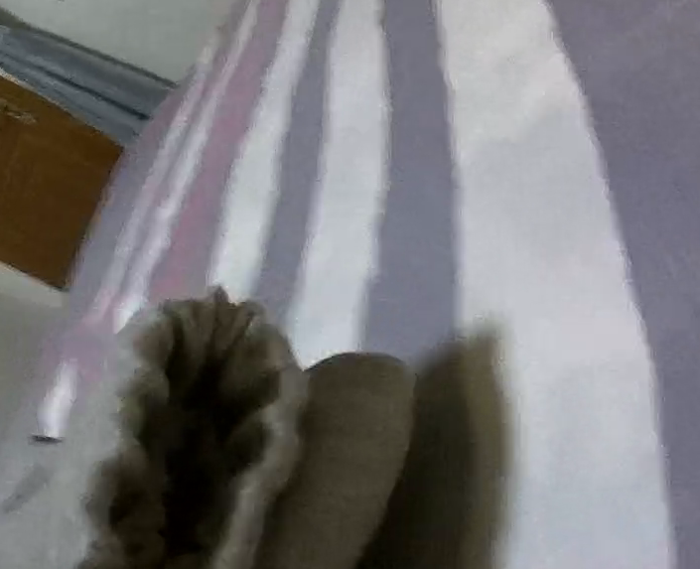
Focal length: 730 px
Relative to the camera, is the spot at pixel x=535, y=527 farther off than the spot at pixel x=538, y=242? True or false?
false

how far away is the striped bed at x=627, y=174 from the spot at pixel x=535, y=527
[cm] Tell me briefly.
8.9 centimetres

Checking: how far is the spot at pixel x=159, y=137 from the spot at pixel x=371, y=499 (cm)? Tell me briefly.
Approximately 113.5 centimetres.

